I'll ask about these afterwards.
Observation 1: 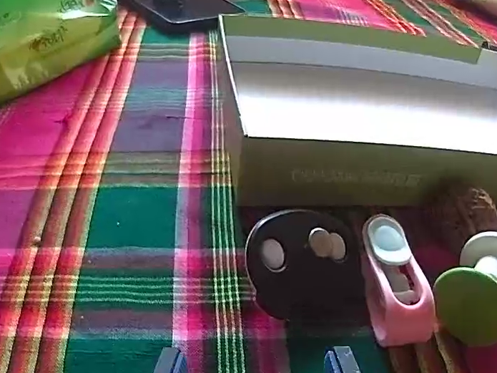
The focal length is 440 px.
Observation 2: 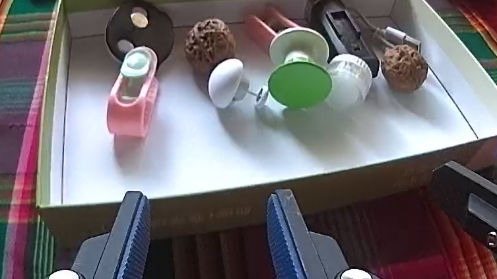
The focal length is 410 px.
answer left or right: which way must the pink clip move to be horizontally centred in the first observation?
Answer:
left
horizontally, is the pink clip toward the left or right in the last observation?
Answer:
left
